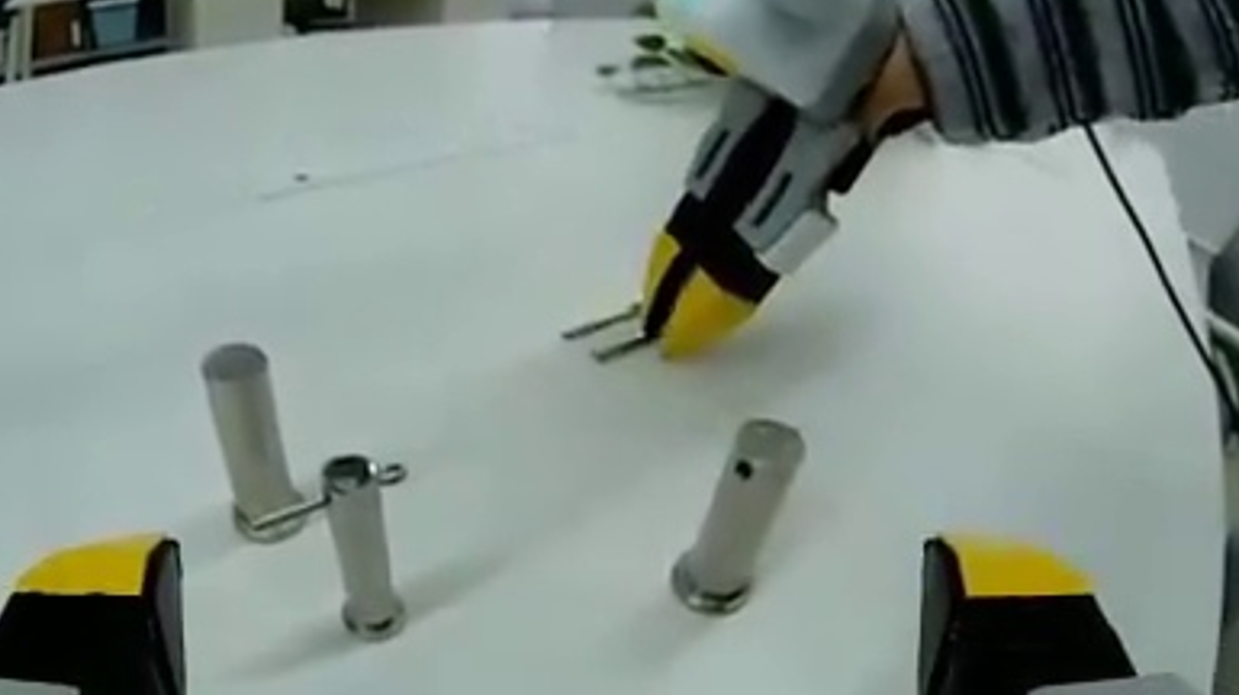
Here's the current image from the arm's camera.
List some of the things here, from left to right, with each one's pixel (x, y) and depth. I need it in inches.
1. metal cylinder: [236, 378], 6.7 in
2. metal cylinder: [371, 609], 6.5 in
3. metal cylinder: [716, 571], 7.1 in

